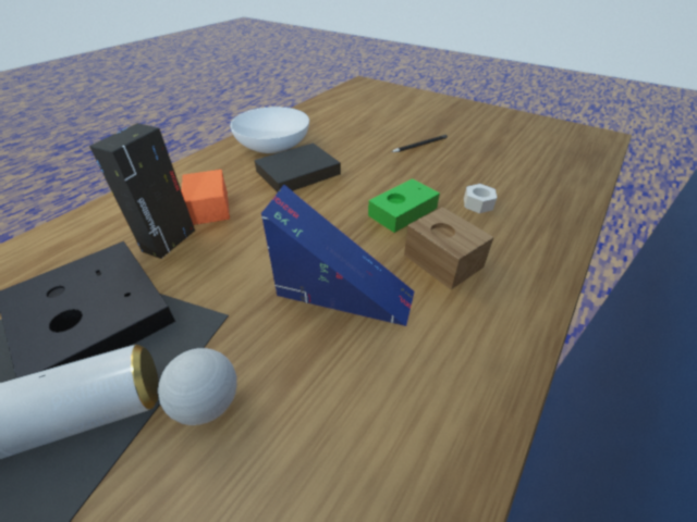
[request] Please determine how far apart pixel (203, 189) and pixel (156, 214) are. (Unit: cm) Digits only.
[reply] 8
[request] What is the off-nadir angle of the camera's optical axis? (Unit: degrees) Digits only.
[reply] 47
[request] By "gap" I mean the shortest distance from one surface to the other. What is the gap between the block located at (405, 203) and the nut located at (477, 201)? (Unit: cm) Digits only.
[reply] 4
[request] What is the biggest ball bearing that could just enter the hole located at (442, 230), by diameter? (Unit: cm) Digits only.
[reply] 3
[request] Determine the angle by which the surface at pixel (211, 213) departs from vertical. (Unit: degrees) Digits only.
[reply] 0
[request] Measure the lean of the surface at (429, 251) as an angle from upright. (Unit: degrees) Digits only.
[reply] 0
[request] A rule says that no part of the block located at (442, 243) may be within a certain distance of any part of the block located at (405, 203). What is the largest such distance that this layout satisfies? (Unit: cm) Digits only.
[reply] 4
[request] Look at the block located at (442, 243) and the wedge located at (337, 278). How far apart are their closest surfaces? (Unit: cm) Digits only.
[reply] 3
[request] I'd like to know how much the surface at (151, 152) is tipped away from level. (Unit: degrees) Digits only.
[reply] 90
